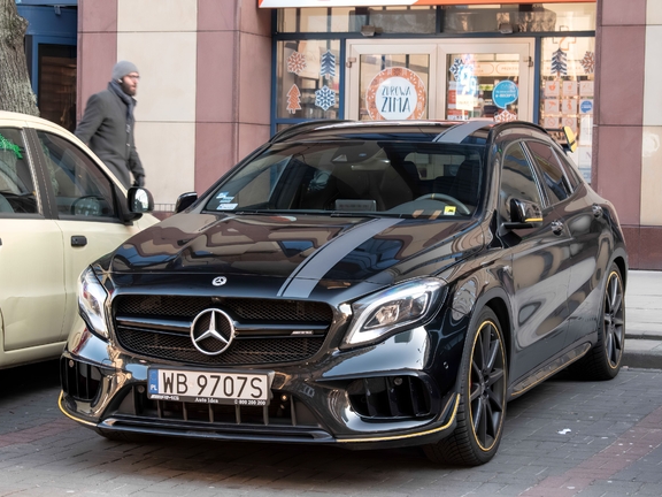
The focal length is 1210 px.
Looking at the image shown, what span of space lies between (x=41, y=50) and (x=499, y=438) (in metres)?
13.7

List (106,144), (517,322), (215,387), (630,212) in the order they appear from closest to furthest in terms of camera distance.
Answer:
(215,387)
(517,322)
(106,144)
(630,212)

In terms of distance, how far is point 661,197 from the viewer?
14247mm

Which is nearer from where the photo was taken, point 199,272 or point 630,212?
point 199,272

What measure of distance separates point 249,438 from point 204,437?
0.21 meters

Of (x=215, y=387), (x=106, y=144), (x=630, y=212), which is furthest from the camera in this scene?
(x=630, y=212)

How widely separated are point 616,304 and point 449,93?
8436 mm

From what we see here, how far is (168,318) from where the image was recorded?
5.20 meters

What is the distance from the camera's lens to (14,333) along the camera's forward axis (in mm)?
6778

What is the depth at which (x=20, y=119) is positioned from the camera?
7192 millimetres

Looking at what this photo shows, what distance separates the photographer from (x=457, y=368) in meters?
5.19

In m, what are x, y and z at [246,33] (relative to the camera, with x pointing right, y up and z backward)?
(-1.12, 2.84, -16.05)

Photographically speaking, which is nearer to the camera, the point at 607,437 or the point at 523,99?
the point at 607,437

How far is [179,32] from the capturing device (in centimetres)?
1607

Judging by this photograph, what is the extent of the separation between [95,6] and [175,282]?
11972 mm

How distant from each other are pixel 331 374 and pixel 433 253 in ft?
2.67

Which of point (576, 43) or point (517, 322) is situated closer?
point (517, 322)

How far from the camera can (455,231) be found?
574cm

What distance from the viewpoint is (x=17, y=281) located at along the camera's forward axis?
6758 mm

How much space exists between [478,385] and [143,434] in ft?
5.03

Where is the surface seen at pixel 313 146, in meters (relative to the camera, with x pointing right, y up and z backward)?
(-0.10, 0.58, -6.87)

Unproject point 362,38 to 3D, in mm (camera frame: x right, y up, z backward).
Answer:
(431, 2859, -16514)

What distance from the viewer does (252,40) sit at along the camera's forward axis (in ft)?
53.2
